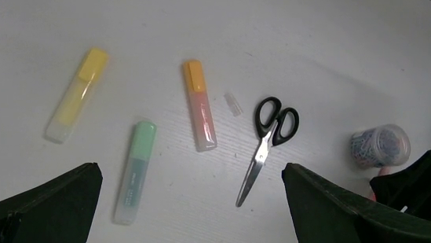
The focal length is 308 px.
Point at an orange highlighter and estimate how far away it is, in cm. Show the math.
Location: (200, 105)
Edges: (191, 60), (207, 150)
Apparent size = √((207 - 191)² + (150 - 60)²) = 91 px
Actual size ≈ 11.7 cm
Distance = focal length × actual size / apparent size = 308 × 11.7 / 91 = 39.6 cm
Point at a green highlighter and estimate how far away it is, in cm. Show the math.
Location: (135, 171)
Edges: (123, 224), (146, 121)
Apparent size = √((146 - 123)² + (224 - 121)²) = 106 px
Actual size ≈ 12.0 cm
Distance = focal length × actual size / apparent size = 308 × 12.0 / 106 = 34.9 cm
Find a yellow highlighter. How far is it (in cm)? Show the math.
Location: (76, 96)
Edges: (52, 141), (100, 49)
Apparent size = √((100 - 52)² + (141 - 49)²) = 104 px
Actual size ≈ 12.1 cm
Distance = focal length × actual size / apparent size = 308 × 12.1 / 104 = 35.8 cm
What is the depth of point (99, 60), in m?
0.36
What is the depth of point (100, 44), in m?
0.38
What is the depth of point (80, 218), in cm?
12.7
